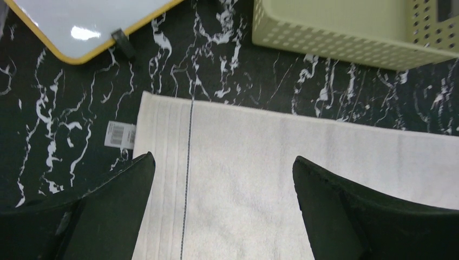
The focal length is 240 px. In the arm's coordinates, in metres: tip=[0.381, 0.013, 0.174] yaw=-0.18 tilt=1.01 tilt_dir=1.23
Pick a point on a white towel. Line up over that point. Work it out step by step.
White towel: pixel (225, 159)
Spot straight below the gripper: (195, 161)
Error right in the picture: about 0.040 m
Error up in the picture: about 0.002 m
Picture right, in the arm's axes = (cos(yaw), sin(yaw)) = (cos(-0.18), sin(-0.18)) = (0.984, -0.179)
Picture up, in the arm's axes = (-sin(yaw), cos(yaw)) = (0.179, 0.984)
Move = error right * picture right + error up * picture up = 0.040 * (0.984, -0.179) + 0.002 * (0.179, 0.984) = (0.040, -0.005) m
New position = tip + move = (0.381, 0.013) + (0.040, -0.005) = (0.421, 0.008) m
Distance to move = sqrt(0.040^2 + (-0.005)^2) = 0.040 m
Lined up before the move (within 0.02 m)? 0.040 >= 0.02, so no
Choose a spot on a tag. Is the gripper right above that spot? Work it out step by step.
Tag: pixel (120, 135)
Spot straight below the gripper: (195, 161)
Error right in the picture: about -0.092 m
Error up in the picture: about 0.031 m
Picture right, in the arm's axes = (cos(yaw), sin(yaw)) = (cos(-0.18), sin(-0.18)) = (0.984, -0.179)
Picture up, in the arm's axes = (-sin(yaw), cos(yaw)) = (0.179, 0.984)
Move = error right * picture right + error up * picture up = -0.092 * (0.984, -0.179) + 0.031 * (0.179, 0.984) = (-0.085, 0.047) m
New position = tip + move = (0.381, 0.013) + (-0.085, 0.047) = (0.296, 0.060) m
Distance to move = sqrt((-0.085)^2 + 0.047^2) = 0.097 m
Lined up (within 0.02 m)? 0.097 >= 0.02, so no
